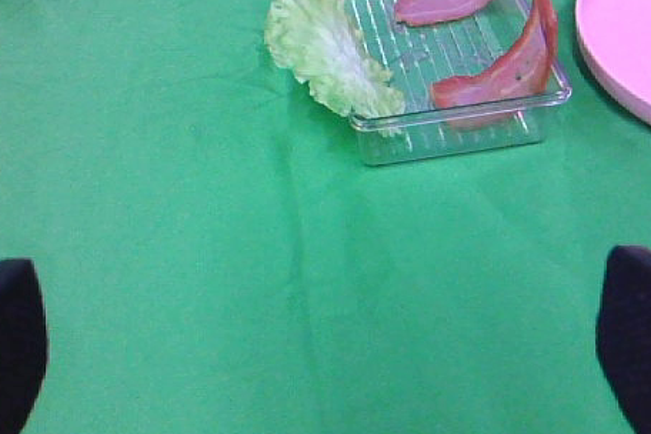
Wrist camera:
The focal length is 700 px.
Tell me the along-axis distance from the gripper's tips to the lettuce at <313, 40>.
324 mm

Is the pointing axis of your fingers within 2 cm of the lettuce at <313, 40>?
no

